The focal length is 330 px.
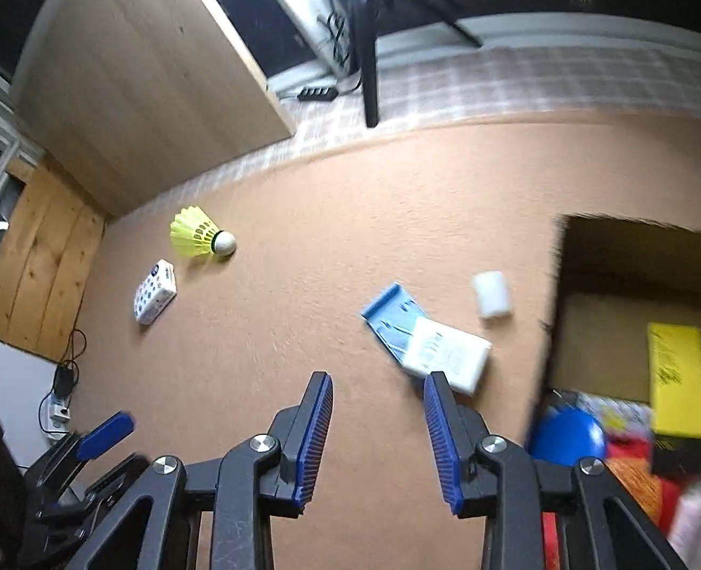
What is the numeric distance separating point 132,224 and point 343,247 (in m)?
0.540

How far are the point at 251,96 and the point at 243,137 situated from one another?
71 mm

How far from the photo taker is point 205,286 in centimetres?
35.9

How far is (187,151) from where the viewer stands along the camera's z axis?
44.0cm

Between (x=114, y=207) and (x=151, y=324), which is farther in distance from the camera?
(x=114, y=207)

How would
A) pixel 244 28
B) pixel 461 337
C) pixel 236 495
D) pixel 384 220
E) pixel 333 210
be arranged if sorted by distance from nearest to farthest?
pixel 236 495
pixel 461 337
pixel 384 220
pixel 333 210
pixel 244 28

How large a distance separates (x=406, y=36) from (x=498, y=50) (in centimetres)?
13.0

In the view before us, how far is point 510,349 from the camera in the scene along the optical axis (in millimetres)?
193

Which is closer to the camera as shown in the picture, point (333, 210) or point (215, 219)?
point (333, 210)

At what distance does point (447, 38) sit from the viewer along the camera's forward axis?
33.3 cm

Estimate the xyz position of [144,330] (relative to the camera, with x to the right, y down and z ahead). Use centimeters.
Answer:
(-29.4, 6.1, 40.0)

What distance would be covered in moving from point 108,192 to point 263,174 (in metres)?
0.458

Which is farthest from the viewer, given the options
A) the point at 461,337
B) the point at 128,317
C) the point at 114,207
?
the point at 114,207

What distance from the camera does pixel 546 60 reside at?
266 mm

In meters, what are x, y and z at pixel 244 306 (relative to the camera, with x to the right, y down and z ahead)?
(-0.105, 0.020, 0.315)

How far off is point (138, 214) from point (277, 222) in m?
0.436

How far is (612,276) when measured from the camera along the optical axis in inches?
6.53

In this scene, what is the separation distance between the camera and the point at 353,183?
30.8 centimetres

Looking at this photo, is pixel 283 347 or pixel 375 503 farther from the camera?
pixel 283 347

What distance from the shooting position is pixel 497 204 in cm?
23.3

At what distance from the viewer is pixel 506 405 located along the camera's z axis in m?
0.181

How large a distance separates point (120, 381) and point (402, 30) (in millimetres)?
652

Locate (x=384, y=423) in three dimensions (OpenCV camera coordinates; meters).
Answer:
(0.022, 0.096, 0.213)
